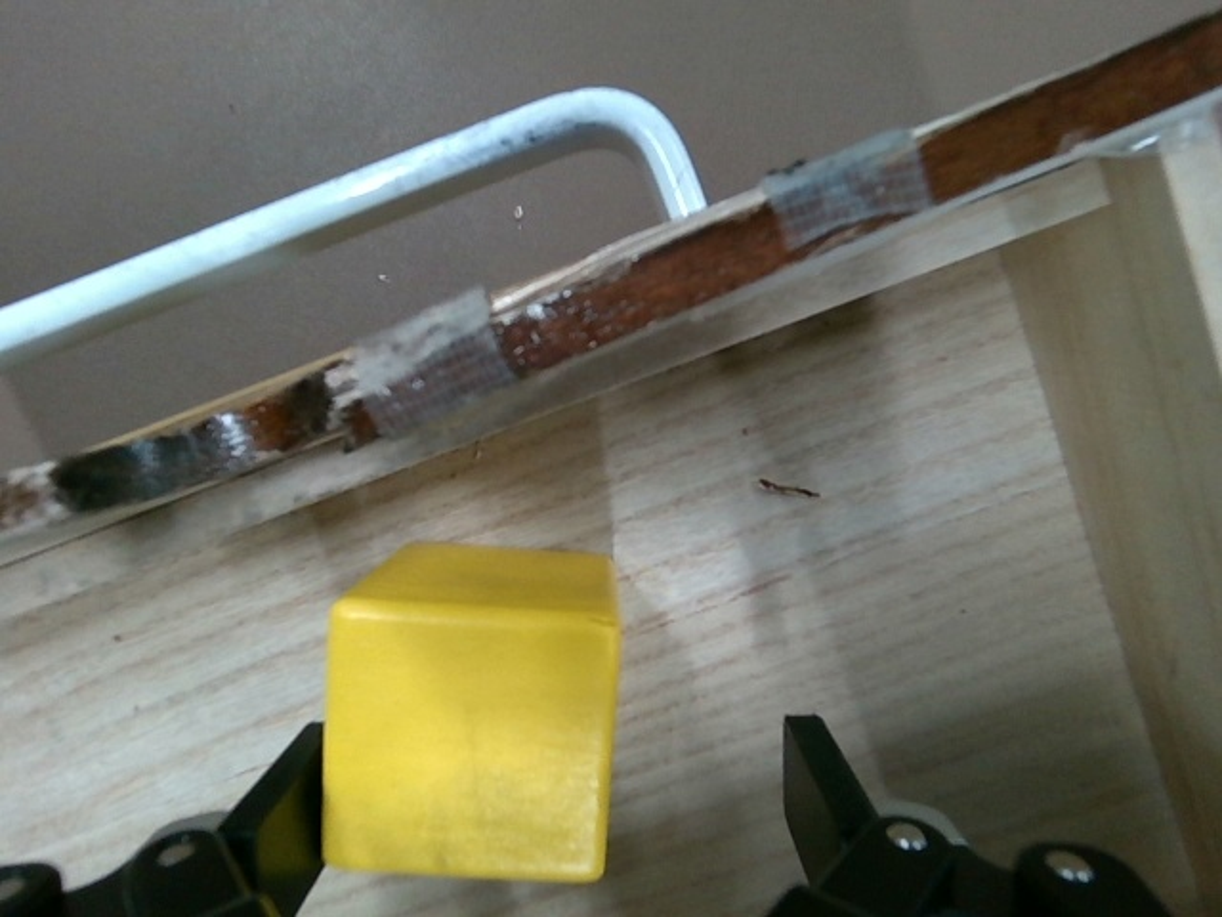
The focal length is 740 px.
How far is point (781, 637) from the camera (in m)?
0.178
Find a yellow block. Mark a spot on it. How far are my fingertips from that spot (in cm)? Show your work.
Where the fingertips would meet: pixel (567, 730), depth ≈ 16.4 cm
Yellow block: pixel (472, 658), depth ≈ 12.7 cm
Forward = object depth - fingertip depth = 12.7 - 16.4 = -3.7 cm
Right of the fingertips ≈ -1.4 cm
Down from the fingertips ≈ -2.6 cm
Distance = √(forward² + right² + down²) = √((-3.7)² + (-1.4)² + (-2.6)²) = 4.7 cm
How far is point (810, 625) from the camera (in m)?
0.178
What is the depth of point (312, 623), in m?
0.173
